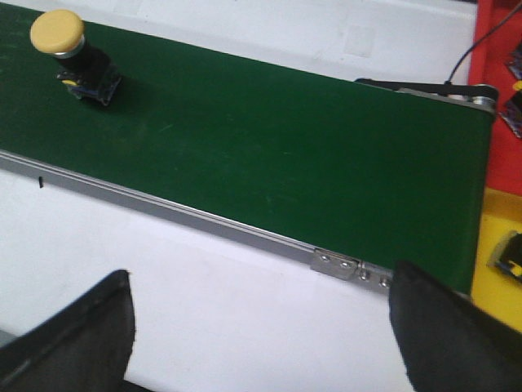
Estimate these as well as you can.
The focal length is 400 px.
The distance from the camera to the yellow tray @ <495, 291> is 341 mm.
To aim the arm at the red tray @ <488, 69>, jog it 234 mm to the right and 37 mm up.
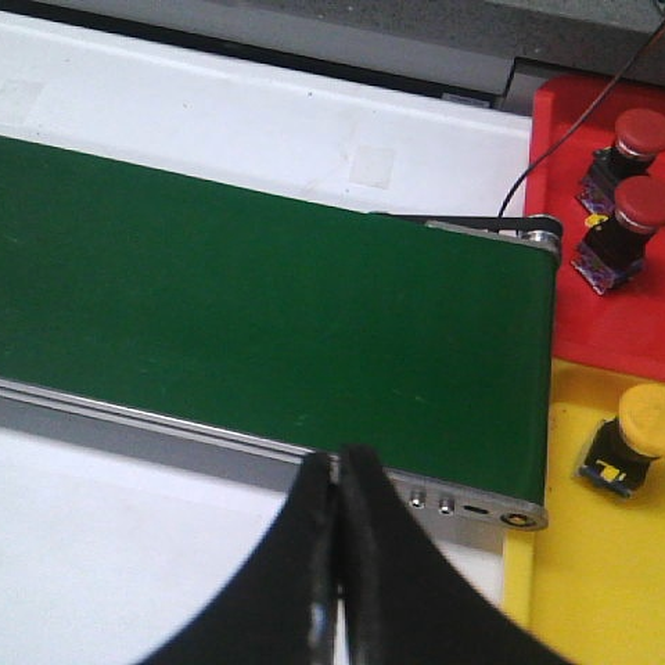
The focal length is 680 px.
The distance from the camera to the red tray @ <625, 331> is 444 mm.
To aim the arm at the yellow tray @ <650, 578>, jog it 162 mm to the right and 185 mm down.
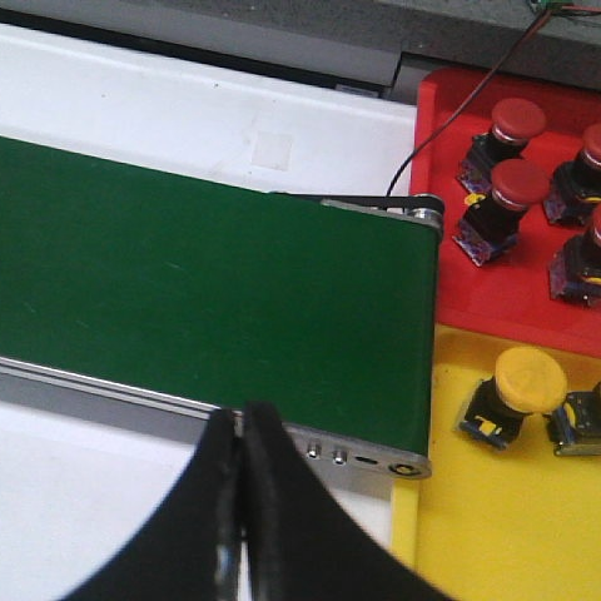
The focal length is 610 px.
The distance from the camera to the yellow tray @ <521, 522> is 363 mm.
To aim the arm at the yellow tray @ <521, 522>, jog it 161 mm to the right and 186 mm down.
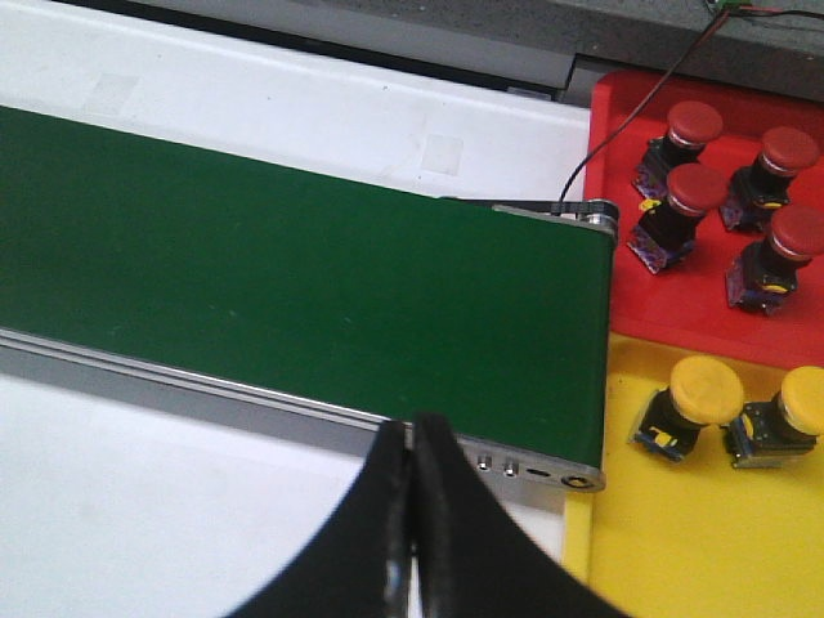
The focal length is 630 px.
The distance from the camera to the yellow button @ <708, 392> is 328 mm.
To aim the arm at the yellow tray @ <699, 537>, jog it 161 mm to the right and 186 mm down.
